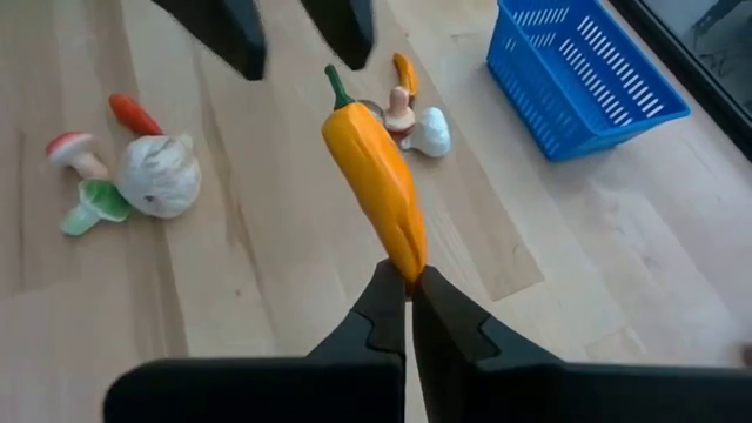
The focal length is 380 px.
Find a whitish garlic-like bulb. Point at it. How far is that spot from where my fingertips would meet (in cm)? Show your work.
Where the fingertips would meet: pixel (415, 278), depth ≈ 10.9 cm
Whitish garlic-like bulb: pixel (160, 175), depth ≈ 20.8 cm
Forward = object depth − fingertip depth = 20.8 − 10.9 = 9.9 cm
Right of the fingertips ≈ -13.0 cm
Down from the fingertips ≈ -3.9 cm
Total distance = √(forward² + right² + down²) = √(9.9² + (-13.0)² + (-3.9)²) = 16.8 cm
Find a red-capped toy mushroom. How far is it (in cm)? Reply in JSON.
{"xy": [72, 149], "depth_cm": 22.2}
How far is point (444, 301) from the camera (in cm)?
8.1
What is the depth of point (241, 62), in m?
0.09
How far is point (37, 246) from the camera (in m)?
0.22
